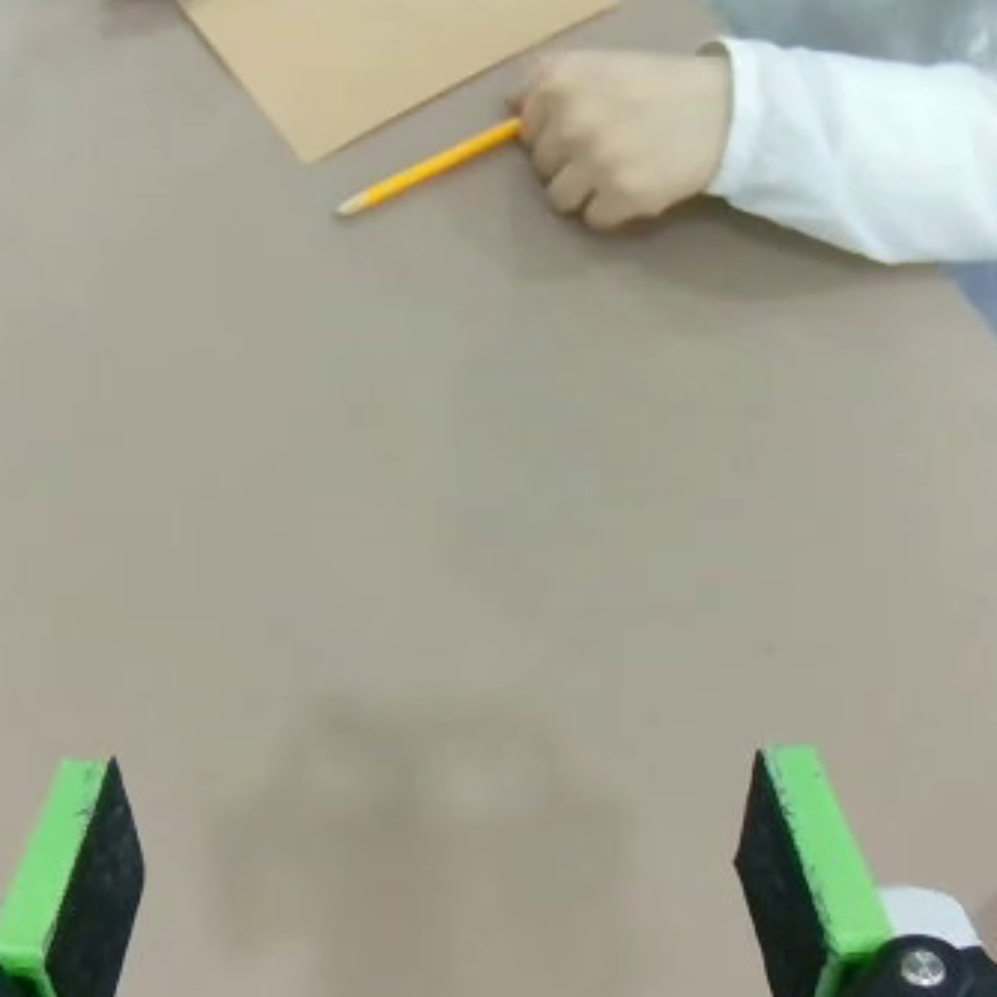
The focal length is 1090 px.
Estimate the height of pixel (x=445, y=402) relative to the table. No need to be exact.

It's 0 cm up.

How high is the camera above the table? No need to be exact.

The camera is at 46 cm.

